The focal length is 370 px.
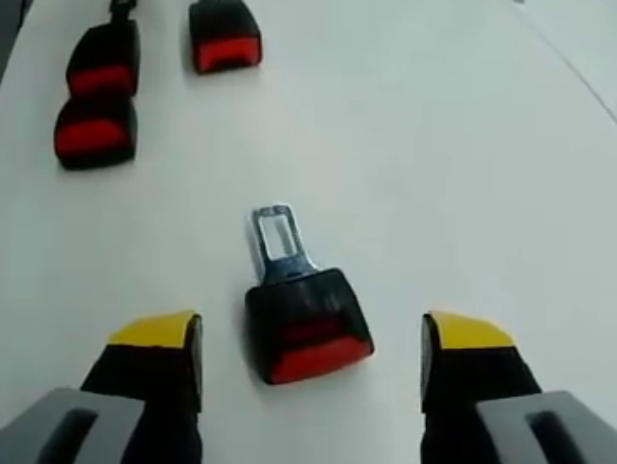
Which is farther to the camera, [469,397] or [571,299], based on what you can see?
[571,299]

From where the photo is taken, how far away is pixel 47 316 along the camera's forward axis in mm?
158

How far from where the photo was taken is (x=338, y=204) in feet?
0.710

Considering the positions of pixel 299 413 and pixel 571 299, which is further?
pixel 571 299

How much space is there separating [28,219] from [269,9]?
0.273 m

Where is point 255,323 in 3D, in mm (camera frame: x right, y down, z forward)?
(-23, 41, 159)

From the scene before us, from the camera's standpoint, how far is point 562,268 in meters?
0.219

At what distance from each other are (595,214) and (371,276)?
0.221 meters

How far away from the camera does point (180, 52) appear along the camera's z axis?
0.253 m

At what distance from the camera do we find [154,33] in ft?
0.854

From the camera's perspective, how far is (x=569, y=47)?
349mm

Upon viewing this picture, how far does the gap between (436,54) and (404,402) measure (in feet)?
0.965

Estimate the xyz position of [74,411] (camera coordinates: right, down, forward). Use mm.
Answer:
(-48, 41, 60)

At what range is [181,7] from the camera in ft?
0.917

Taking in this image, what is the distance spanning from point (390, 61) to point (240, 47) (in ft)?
0.439

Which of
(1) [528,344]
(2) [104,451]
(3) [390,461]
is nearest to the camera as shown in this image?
(2) [104,451]

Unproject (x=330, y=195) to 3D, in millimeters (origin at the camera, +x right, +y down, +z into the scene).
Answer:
(13, -21, 218)

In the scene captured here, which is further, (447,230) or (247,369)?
(447,230)

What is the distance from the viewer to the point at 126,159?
198 mm

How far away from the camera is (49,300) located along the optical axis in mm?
162

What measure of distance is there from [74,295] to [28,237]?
5.1 centimetres

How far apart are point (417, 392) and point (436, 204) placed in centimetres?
11.7

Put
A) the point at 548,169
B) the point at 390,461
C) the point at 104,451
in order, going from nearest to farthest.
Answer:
the point at 104,451 < the point at 390,461 < the point at 548,169
